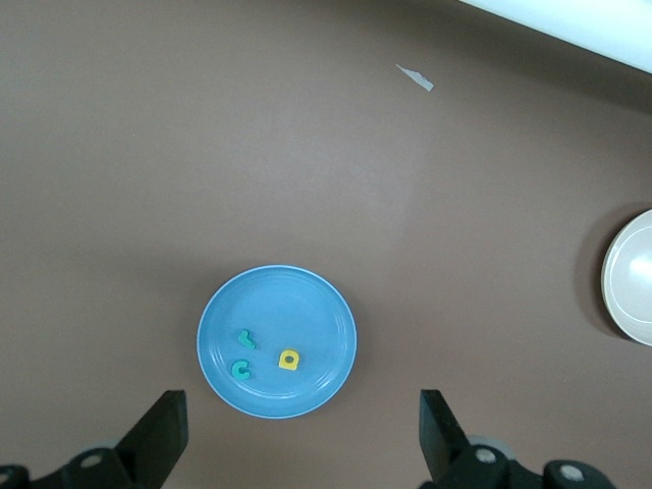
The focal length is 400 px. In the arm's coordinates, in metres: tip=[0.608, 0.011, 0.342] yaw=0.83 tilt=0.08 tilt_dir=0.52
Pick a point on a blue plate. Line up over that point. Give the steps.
Blue plate: at (277, 340)
Where the gripper would land: (299, 270)
Gap right in the picture ≈ -0.032 m
Gap up in the picture ≈ -0.094 m
Picture right, in the arm's axes = (cos(yaw), sin(yaw)) = (cos(0.83), sin(0.83)) = (0.675, 0.738)
Picture up, in the arm's axes = (-sin(yaw), cos(yaw)) = (-0.738, 0.675)
Move = gap right × picture right + gap up × picture up = -0.032 × (0.675, 0.738) + (-0.094) × (-0.738, 0.675) = (0.048, -0.087) m
Goal = tip + move = (0.608, 0.011) + (0.048, -0.087) = (0.656, -0.076) m
Length of the move = √(0.048² + (-0.087)²) = 0.099 m
Lined up to begin with (within 0.02 m)? 0.099 ≥ 0.02, so no
